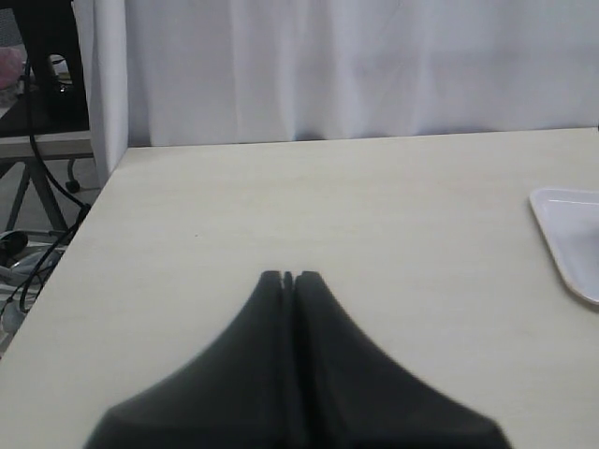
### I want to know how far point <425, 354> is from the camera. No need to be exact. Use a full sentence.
Point <425, 354> lies at roughly 13 inches from the camera.

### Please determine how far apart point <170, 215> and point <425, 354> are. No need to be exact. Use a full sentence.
Measured point to point, point <170, 215> and point <425, 354> are 12 inches apart.

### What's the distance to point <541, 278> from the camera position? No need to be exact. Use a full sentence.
Point <541, 278> appears at a camera distance of 16 inches.

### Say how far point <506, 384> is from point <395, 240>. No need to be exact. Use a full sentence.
A string stretched from point <506, 384> to point <395, 240> would measure 7 inches.

